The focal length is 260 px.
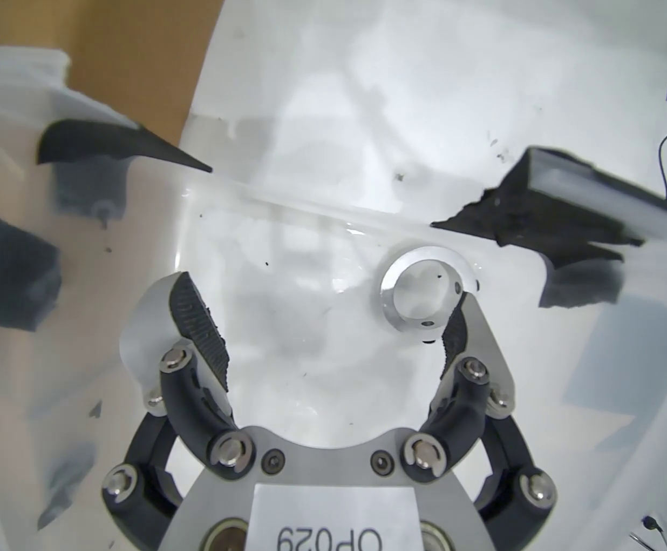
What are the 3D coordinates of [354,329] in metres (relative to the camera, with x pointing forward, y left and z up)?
(0.150, -0.012, -0.031)

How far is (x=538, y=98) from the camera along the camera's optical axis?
0.431 feet

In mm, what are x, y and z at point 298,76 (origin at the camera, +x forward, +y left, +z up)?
(130, 18, 101)

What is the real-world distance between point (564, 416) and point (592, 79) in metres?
0.204

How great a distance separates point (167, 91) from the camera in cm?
11.1

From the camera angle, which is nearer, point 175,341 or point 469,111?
point 175,341

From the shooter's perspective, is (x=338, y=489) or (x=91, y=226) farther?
(x=91, y=226)

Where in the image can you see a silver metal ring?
(425, 291)

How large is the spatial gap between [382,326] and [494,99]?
0.439 ft

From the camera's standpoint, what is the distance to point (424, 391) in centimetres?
15.7

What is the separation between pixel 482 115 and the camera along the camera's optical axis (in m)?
0.133

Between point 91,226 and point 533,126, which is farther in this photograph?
point 533,126

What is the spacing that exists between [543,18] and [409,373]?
0.209m

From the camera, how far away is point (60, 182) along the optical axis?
77 millimetres

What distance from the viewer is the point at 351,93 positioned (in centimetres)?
13.1

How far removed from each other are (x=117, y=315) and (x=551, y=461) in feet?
0.935

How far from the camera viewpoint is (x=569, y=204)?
4.8 centimetres

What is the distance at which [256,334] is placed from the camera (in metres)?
0.150
